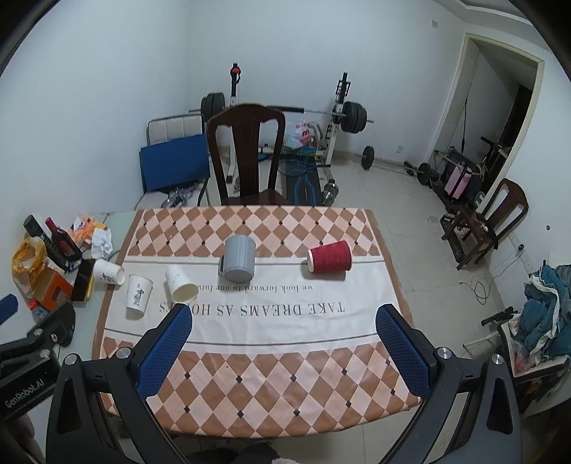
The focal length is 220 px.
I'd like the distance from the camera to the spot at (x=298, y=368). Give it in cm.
45.2 cm.
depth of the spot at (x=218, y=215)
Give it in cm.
73.4 cm.
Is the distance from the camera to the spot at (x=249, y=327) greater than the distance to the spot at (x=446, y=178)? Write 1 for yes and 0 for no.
0
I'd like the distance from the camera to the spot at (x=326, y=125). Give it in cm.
219.3 cm.
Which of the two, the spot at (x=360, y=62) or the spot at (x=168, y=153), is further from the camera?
The spot at (x=360, y=62).
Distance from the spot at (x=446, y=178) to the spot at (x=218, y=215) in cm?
326.1 cm.
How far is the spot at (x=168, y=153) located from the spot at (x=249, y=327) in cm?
119.9 cm.
